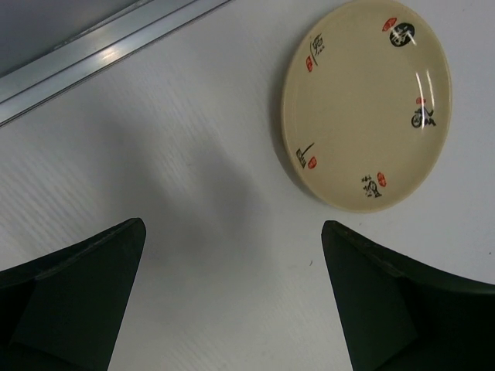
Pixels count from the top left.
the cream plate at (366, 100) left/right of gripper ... right
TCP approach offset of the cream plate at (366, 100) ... 11.8 centimeters
